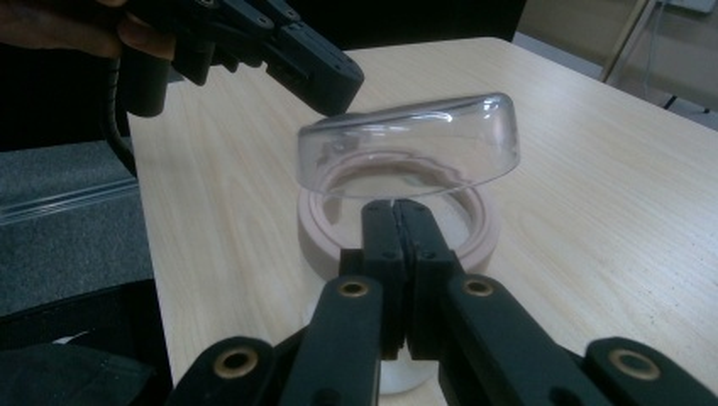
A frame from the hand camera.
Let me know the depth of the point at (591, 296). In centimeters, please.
23.4 centimeters
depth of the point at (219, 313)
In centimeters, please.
20.7 centimeters
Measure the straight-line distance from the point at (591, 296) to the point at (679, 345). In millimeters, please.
48 millimeters
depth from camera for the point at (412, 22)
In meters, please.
1.126 meters
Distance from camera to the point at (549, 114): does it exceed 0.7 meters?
no
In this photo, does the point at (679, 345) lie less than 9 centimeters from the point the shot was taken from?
no
